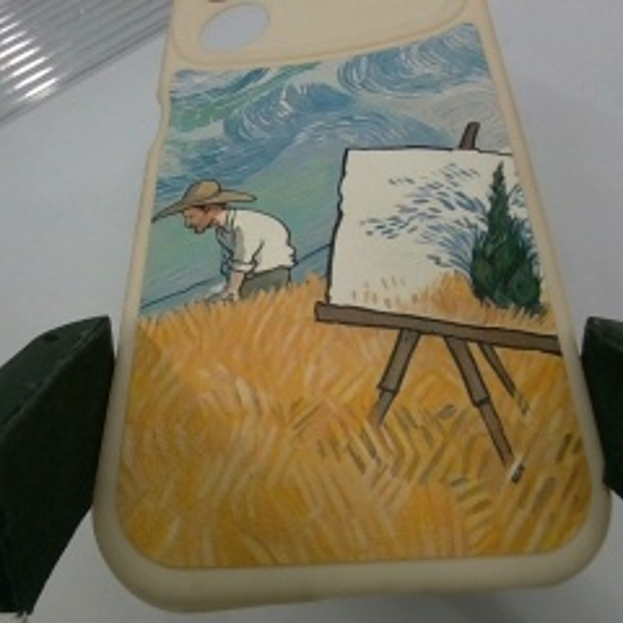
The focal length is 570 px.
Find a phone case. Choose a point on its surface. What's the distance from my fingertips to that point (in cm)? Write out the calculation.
Where the fingertips would meet: at (341, 343), depth ≈ 11.2 cm
Phone case: at (354, 452), depth ≈ 8.1 cm
Ahead = object depth − fingertip depth = 8.1 − 11.2 = -3.1 cm
Right of the fingertips ≈ -0.1 cm
Down from the fingertips ≈ 1.4 cm
Distance = √(ahead² + right² + down²) = √((-3.1)² + (-0.1)² + 1.4²) = 3.4 cm
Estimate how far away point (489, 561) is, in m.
0.074
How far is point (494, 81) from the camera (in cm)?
10.7
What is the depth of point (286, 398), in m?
0.085
